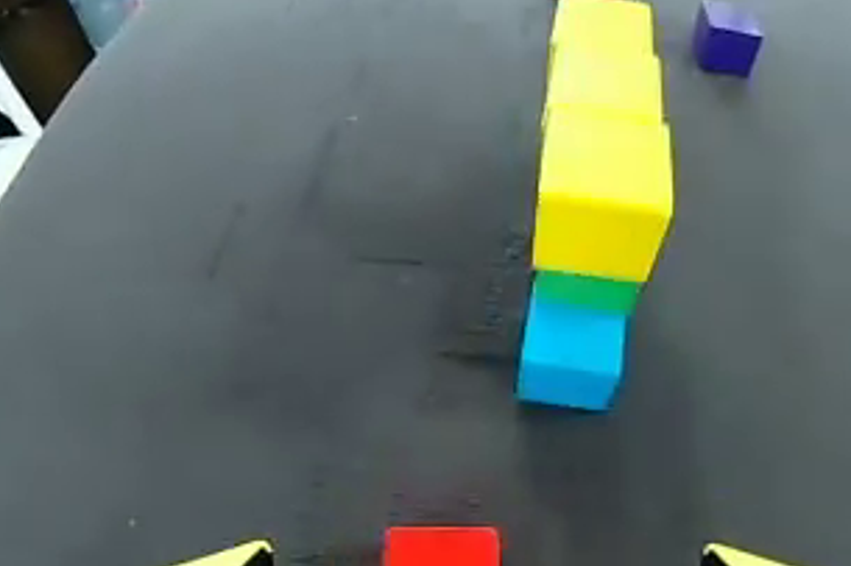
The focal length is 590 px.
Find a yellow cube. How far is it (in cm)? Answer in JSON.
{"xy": [604, 171], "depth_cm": 12.9}
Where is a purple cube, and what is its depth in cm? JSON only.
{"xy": [726, 34], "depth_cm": 26.2}
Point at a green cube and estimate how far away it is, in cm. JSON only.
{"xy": [584, 291], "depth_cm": 16.1}
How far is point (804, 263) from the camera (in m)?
0.226
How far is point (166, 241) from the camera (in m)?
0.237
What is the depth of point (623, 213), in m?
0.128
